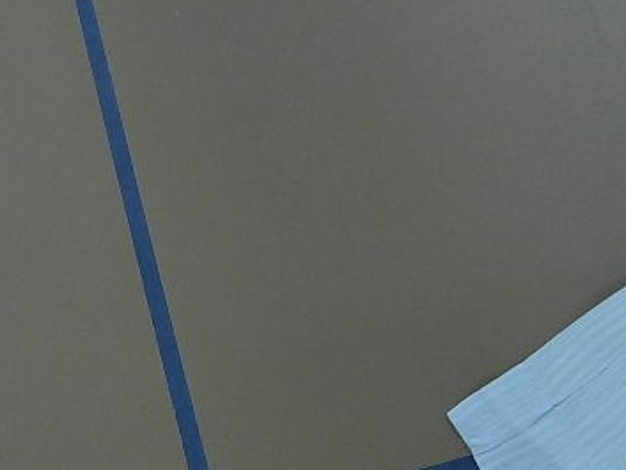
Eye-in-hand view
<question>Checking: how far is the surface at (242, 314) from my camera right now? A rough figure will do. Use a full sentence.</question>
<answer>The surface at (242, 314) appears at a camera distance of 0.43 m.</answer>
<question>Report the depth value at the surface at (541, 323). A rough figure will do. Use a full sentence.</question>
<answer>The picture puts the surface at (541, 323) at a depth of 0.43 m.</answer>
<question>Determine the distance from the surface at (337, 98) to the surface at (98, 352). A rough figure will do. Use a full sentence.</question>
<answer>As the crow flies, the surface at (337, 98) to the surface at (98, 352) is 0.19 m.</answer>
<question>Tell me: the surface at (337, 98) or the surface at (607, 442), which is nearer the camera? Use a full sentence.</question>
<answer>Looking at the surface at (337, 98) and the surface at (607, 442), the camera sits closer to the surface at (607, 442).</answer>
